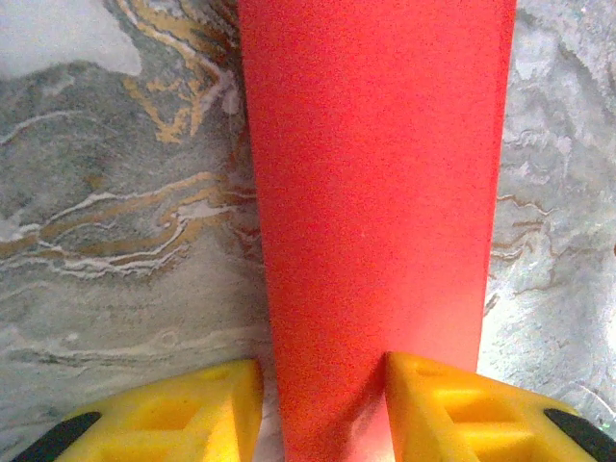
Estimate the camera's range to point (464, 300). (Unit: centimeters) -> Roughly 10.9 centimeters.
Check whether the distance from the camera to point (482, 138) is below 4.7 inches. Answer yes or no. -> Yes.
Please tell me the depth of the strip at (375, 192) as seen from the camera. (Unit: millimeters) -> I'd estimate 79 millimeters.
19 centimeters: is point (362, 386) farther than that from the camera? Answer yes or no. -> No.
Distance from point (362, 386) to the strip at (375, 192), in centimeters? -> About 4.9 centimeters.
